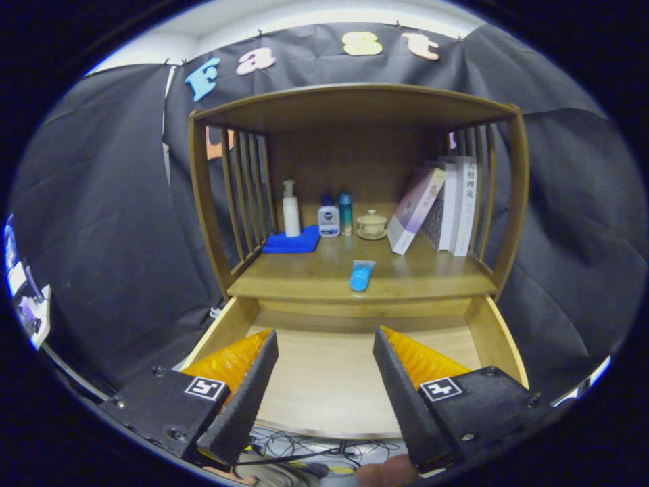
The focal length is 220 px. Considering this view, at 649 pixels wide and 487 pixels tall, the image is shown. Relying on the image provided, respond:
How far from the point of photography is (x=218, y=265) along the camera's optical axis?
0.366 m

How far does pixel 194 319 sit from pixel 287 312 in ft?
3.451

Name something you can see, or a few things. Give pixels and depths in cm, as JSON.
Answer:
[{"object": "slim teal bottle", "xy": [345, 214], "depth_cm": 61.8}, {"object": "countertop", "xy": [324, 277], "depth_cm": 42.4}, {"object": "saucer", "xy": [372, 238], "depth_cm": 58.0}]

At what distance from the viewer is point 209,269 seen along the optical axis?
1.180 m

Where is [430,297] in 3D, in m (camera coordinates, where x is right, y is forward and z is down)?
(0.180, 0.328, 0.104)

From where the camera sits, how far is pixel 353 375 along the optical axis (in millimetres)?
312

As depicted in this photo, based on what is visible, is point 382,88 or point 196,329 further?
point 196,329

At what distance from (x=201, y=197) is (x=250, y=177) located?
20.7 cm

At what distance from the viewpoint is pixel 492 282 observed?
12.76 inches

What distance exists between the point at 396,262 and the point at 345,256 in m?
0.122

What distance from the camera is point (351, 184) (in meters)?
0.606

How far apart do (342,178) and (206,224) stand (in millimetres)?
410

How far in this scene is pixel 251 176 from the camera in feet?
1.642

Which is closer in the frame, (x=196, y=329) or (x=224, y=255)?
(x=224, y=255)

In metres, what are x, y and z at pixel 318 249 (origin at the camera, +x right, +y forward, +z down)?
(-0.015, 0.562, 0.017)

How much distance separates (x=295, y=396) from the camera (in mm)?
271

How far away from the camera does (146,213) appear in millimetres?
828
